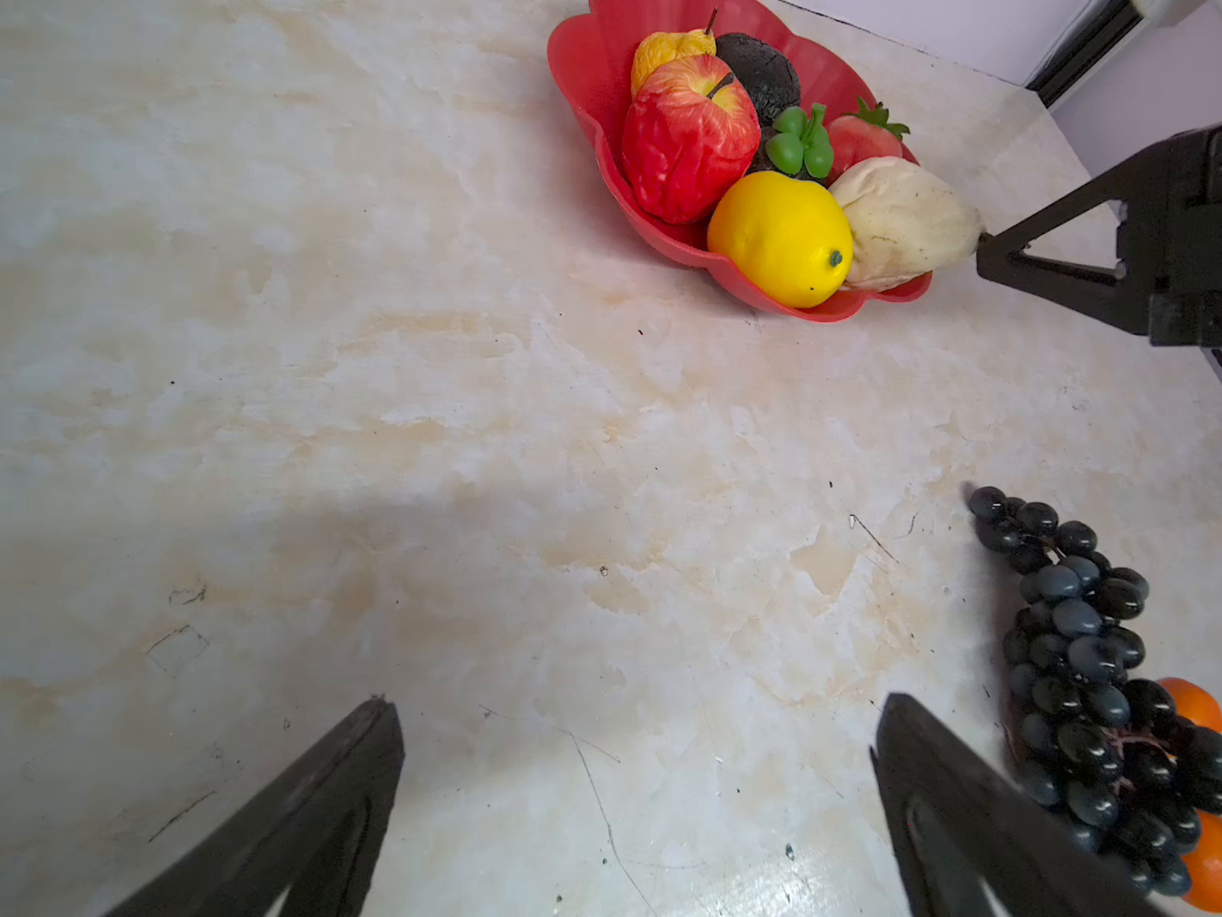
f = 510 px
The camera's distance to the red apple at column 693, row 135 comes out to 257 millimetres.
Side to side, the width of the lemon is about 72 millimetres.
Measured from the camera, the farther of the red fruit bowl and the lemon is the red fruit bowl.
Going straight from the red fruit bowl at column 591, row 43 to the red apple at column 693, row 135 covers 85 millimetres.
